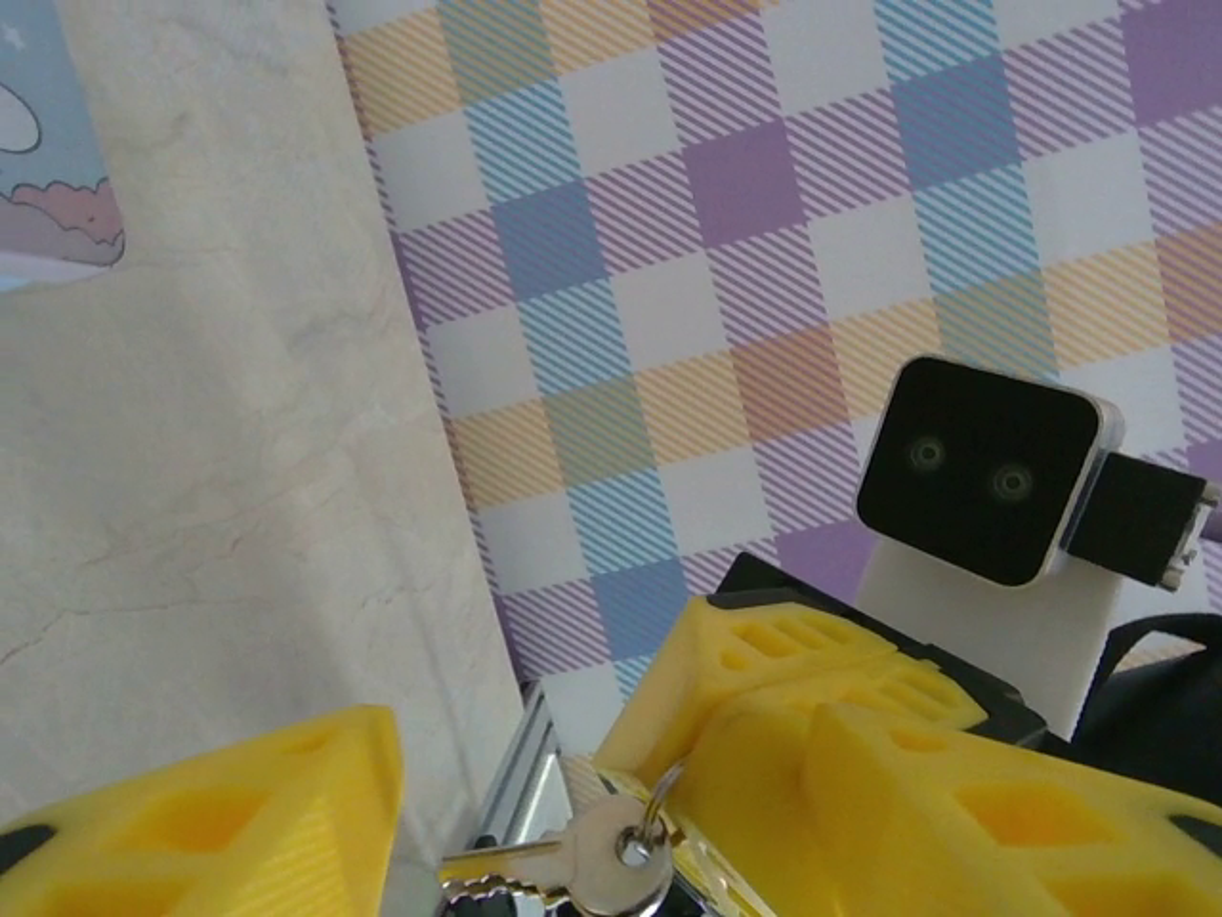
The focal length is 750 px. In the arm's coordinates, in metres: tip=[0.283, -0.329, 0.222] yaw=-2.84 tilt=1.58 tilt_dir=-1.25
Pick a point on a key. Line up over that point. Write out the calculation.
Key: at (596, 868)
Going straight down, the gripper lands at: (606, 744)
Offset right in the picture ≈ 0.015 m
Offset up in the picture ≈ -0.006 m
Picture right, in the arm's axes = (cos(yaw), sin(yaw)) = (cos(-2.84), sin(-2.84)) = (-0.955, -0.297)
Picture up, in the arm's axes = (-sin(yaw), cos(yaw)) = (0.297, -0.955)
Move = offset right · picture right + offset up · picture up = 0.015 · (-0.955, -0.297) + (-0.006) · (0.297, -0.955) = (-0.016, 0.001) m
New position = tip + move = (0.283, -0.329) + (-0.016, 0.001) = (0.267, -0.328) m
Distance to move = √((-0.016)² + 0.001²) = 0.016 m
Already lined up (within 0.02 m)? 0.016 < 0.02, so yes
